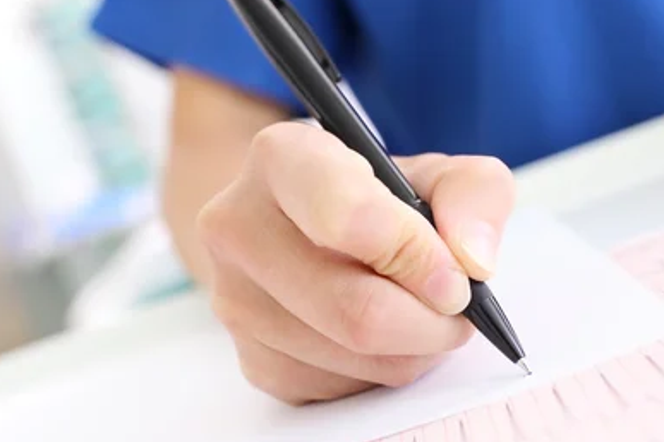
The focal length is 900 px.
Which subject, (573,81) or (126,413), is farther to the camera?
(573,81)

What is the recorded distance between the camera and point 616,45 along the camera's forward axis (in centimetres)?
48

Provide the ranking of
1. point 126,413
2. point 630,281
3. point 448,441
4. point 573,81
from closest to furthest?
point 448,441 → point 630,281 → point 126,413 → point 573,81

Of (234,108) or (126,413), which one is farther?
(234,108)

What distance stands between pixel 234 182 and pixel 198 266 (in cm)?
21

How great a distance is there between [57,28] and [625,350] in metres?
1.36

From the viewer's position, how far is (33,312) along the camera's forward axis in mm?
1315

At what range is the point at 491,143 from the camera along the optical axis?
0.51m

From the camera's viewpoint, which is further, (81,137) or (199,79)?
(81,137)

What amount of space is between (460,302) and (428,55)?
30 centimetres

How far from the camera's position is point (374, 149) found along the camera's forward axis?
252 mm

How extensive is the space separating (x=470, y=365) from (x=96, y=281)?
35.0 inches

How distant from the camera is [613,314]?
26cm

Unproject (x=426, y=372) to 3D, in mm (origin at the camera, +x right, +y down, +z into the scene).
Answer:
(28, 45, 267)

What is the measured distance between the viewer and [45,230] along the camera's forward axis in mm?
1344

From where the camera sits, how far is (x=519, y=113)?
497mm

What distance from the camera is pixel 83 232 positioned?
1301mm

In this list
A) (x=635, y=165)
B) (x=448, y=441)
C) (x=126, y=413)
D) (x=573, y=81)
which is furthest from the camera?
(x=573, y=81)

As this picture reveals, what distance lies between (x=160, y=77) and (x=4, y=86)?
0.23 metres

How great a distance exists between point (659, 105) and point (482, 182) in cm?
27

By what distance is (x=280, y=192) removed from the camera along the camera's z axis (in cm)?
25

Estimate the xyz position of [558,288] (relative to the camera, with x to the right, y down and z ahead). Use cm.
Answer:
(7, 2, 29)

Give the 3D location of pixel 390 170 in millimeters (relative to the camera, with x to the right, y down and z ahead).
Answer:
(16, -14, 252)
